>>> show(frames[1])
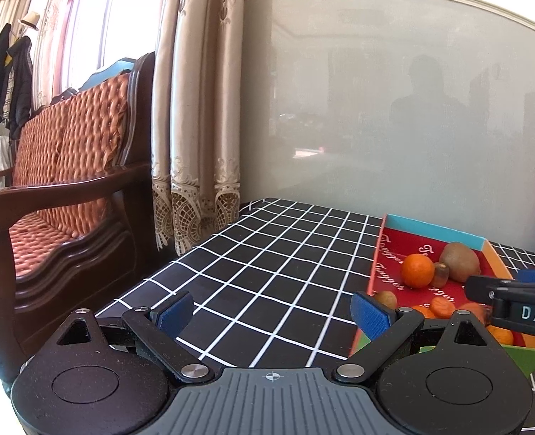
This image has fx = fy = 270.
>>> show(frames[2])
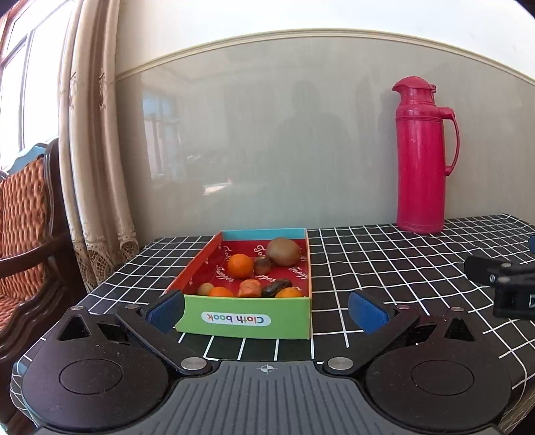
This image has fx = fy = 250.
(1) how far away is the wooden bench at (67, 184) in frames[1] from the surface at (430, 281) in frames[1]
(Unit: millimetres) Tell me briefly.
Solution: About 635 millimetres.
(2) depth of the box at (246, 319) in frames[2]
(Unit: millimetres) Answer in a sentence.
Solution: That's 263 millimetres.
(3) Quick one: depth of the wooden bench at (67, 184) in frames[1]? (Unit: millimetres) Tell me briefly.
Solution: Roughly 422 millimetres.
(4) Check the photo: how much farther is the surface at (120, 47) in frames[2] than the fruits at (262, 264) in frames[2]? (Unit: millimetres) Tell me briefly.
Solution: 149 millimetres farther.
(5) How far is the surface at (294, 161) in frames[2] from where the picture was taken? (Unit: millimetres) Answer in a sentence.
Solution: It's about 643 millimetres away.
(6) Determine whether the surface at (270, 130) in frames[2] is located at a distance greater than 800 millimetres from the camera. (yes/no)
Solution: No
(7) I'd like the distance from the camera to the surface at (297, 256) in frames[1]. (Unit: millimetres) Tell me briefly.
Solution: Around 355 millimetres.
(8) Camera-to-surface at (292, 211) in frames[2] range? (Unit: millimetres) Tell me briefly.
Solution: Depth: 683 millimetres.
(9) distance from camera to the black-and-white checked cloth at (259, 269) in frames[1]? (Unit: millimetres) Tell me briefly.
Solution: Roughly 319 millimetres from the viewpoint.
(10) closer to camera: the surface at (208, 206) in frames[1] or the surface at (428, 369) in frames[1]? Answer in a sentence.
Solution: Pretty sure it's the surface at (428, 369) in frames[1].
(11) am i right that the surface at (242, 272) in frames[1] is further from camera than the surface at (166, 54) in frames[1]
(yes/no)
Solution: No
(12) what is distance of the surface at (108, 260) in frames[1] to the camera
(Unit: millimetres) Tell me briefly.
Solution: Roughly 585 millimetres from the viewpoint.
